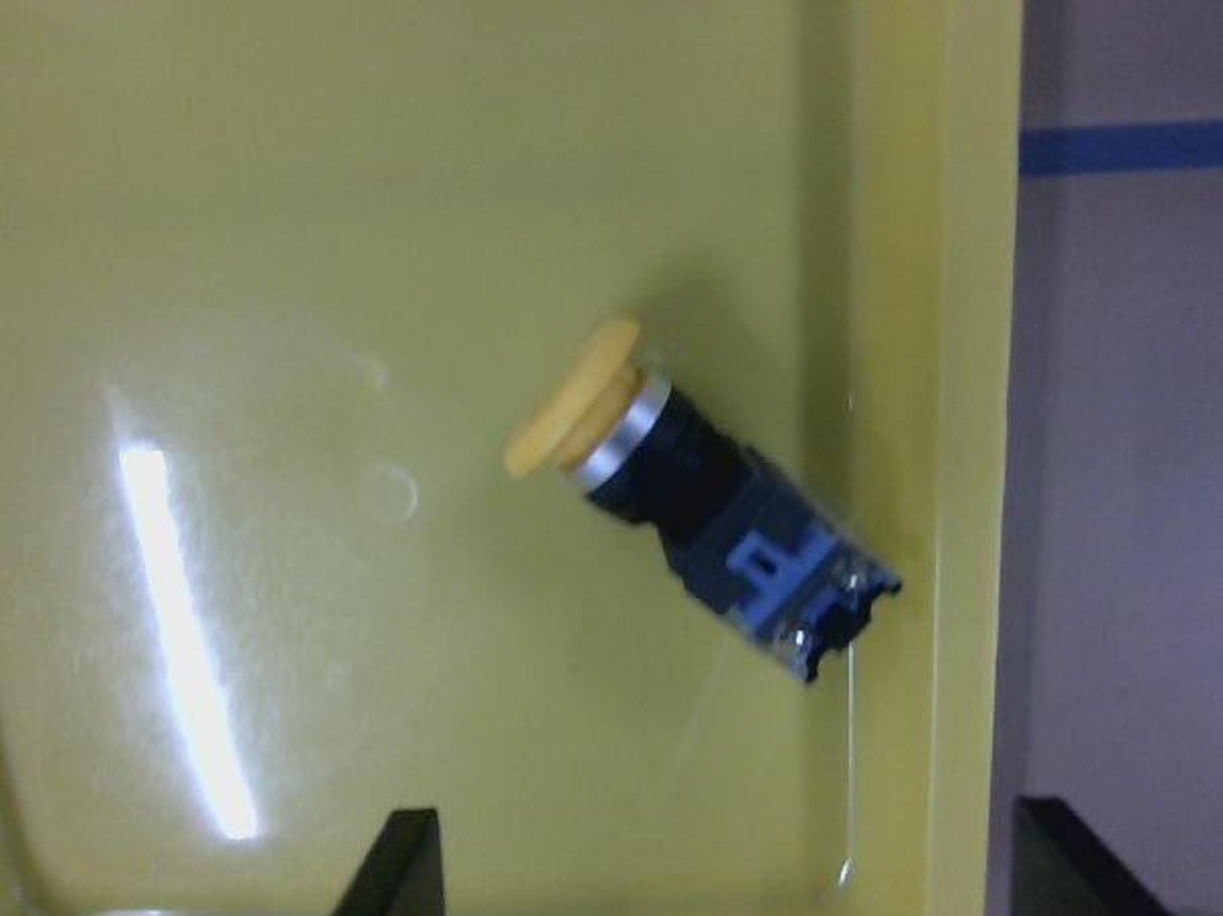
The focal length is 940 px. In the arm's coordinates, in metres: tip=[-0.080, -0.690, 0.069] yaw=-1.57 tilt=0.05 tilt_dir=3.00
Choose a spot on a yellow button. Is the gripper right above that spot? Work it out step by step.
Yellow button: pixel (698, 506)
Going straight down, the gripper lands at: (702, 683)
Error right in the image: about -0.002 m
Error up in the image: about 0.050 m
Image right, in the arm's axes = (cos(yaw), sin(yaw)) = (cos(-1.57), sin(-1.57)) = (0.001, -1.000)
Image up, in the arm's axes = (-sin(yaw), cos(yaw)) = (1.000, 0.001)
Move = error right * image right + error up * image up = -0.002 * (0.001, -1.000) + 0.050 * (1.000, 0.001) = (0.050, 0.002) m
Goal = tip + move = (-0.080, -0.690) + (0.050, 0.002) = (-0.030, -0.688) m
Distance to move = sqrt(0.050^2 + 0.002^2) = 0.050 m
Lined up (within 0.02 m)? 0.050 >= 0.02, so no
